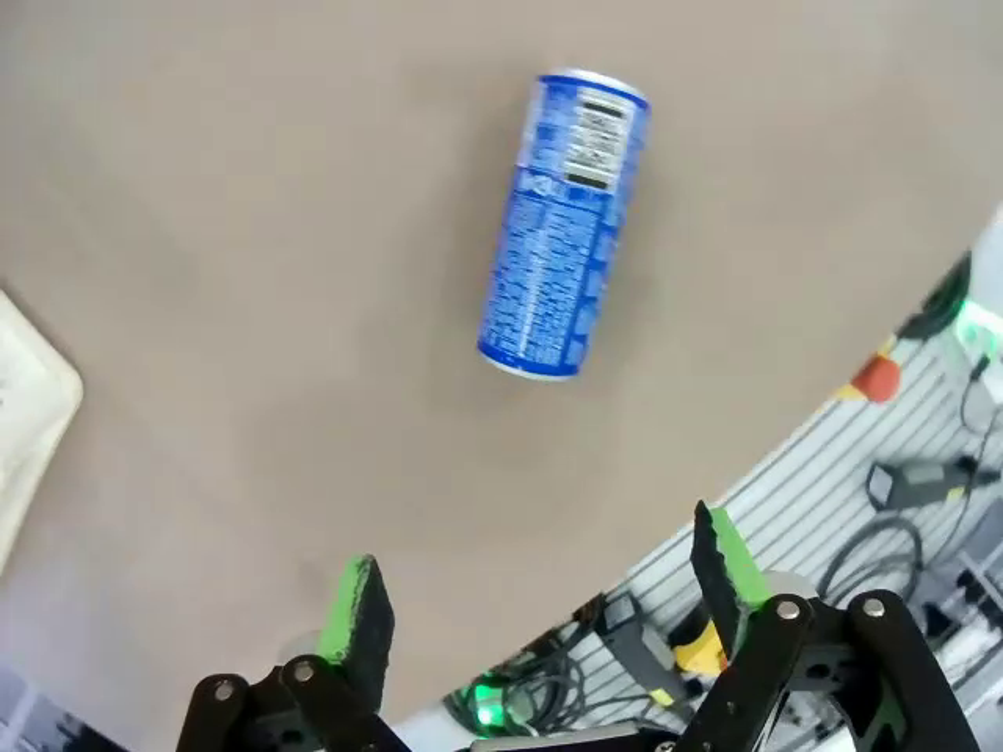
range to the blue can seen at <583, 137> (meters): 0.22
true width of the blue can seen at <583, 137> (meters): 0.05
